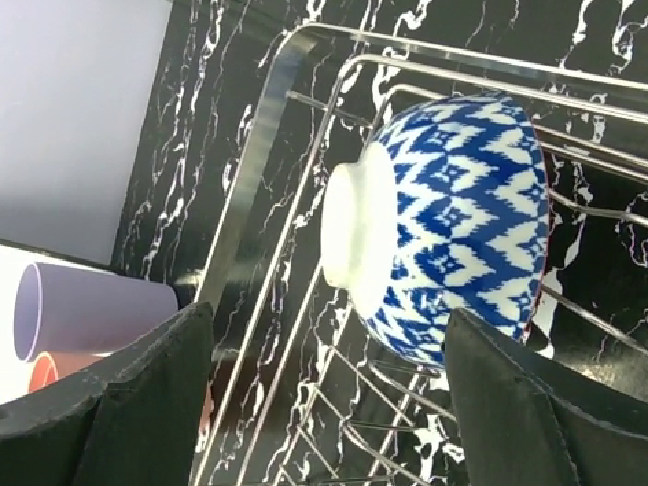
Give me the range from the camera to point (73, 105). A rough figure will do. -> roughly 24 inches
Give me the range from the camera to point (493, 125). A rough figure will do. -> roughly 7 inches
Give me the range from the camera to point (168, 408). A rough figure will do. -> roughly 4 inches
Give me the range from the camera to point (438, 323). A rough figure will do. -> roughly 7 inches
